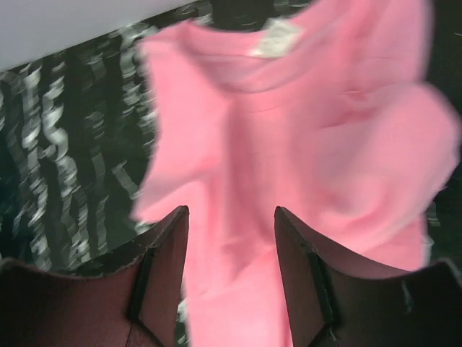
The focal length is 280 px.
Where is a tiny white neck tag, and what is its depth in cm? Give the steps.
Pixel: (281, 36)
Opposite edges: (268, 57), (287, 21)
Apparent size = √((287 − 268)² + (57 − 21)²) = 41 px
True size ≈ 3.8 cm
Distance = focal length × true size ÷ apparent size = 280 × 3.8 ÷ 41 = 26.0 cm
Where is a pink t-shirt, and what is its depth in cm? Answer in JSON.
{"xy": [330, 131], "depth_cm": 23.9}
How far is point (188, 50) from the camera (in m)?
0.28
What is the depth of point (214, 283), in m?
0.28
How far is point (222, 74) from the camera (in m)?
0.27
